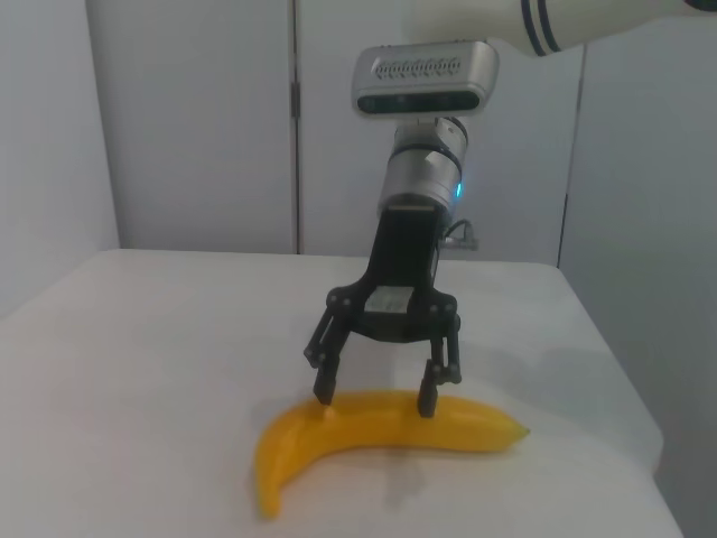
Can you tell how far the spot at x=268, y=87 is from the camera?
=> ~0.87 m.
Which one is more distant from the lens: the spot at x=222, y=87 or the spot at x=713, y=419?
=> The spot at x=222, y=87.
From this vantage point, how far off is the banana at x=381, y=435?
=> ~0.49 m.
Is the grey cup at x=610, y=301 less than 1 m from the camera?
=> There isn't a grey cup in this view.
